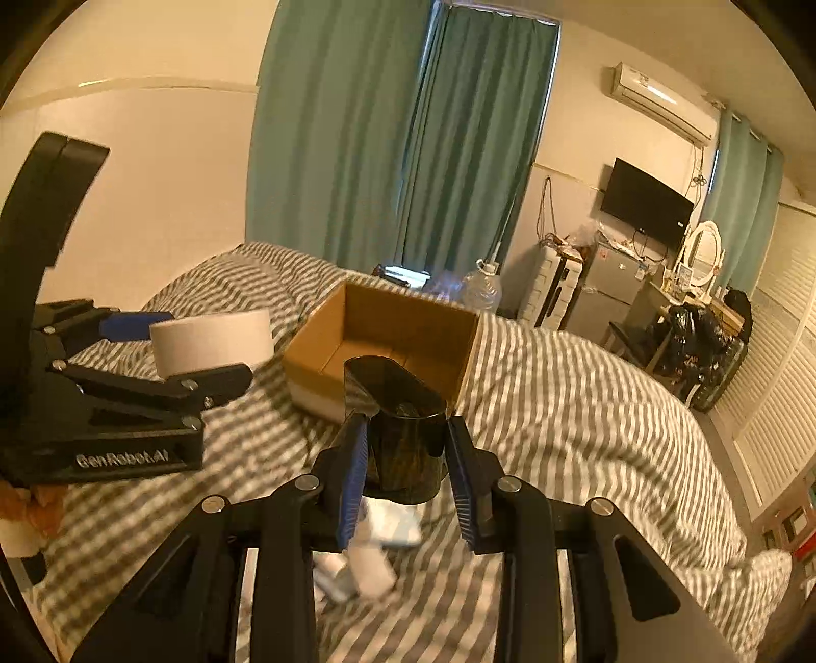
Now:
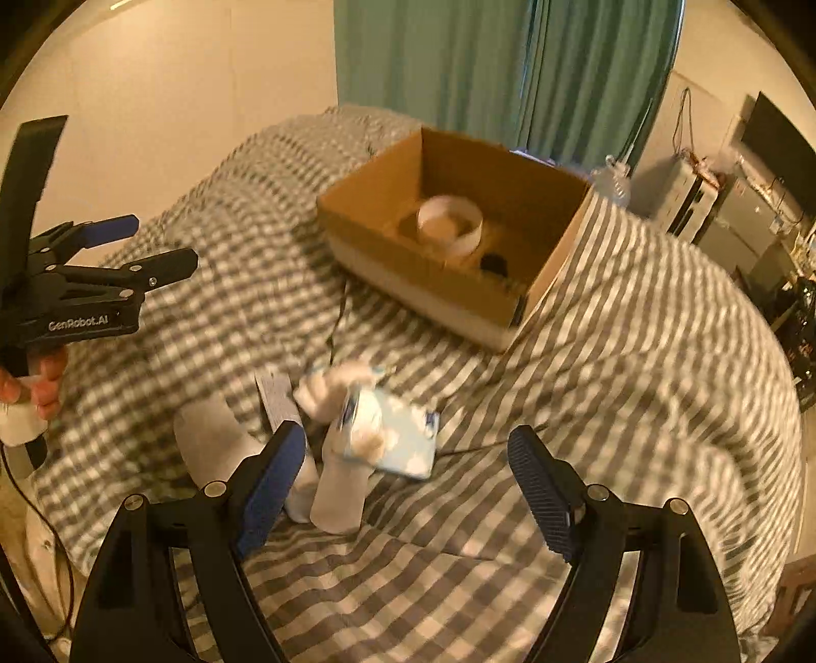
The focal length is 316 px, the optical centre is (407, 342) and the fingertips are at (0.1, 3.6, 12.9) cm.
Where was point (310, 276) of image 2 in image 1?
[276, 415]
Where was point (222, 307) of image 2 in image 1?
[220, 445]
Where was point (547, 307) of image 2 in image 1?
[460, 411]
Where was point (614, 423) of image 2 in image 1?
[531, 470]
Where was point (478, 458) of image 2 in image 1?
[449, 519]
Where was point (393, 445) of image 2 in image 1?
[397, 525]
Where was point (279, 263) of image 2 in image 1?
[252, 405]
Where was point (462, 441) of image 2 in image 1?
[433, 513]
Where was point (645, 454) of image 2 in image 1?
[557, 478]
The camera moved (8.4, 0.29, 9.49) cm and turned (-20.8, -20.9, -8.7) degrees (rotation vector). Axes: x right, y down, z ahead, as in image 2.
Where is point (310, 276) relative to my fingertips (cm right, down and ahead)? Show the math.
Same point in image 1: (276, 415)
Lens distortion: too large to triangulate
Depth by eye: about 33.7 cm
Right of the camera: about -10.9 cm
Down from the camera: about -7.4 cm
From the fingertips = (right, down, depth) - fingertips = (-10.9, -7.4, 33.7) - (0.1, 3.6, 12.9) = (-11.0, -11.0, 20.8) cm
Is that point where the fingertips would close? no
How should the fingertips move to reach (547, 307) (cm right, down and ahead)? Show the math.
Same point in image 1: (460, 411)
Lens distortion: too large to triangulate
Depth by eye: about 31.7 cm
Right of the camera: about 15.2 cm
Down from the camera: about -3.8 cm
From the fingertips = (right, down, depth) - fingertips = (15.2, -3.8, 31.7) - (0.1, 3.6, 12.9) = (15.1, -7.4, 18.8) cm
Is that point where the fingertips would close? no
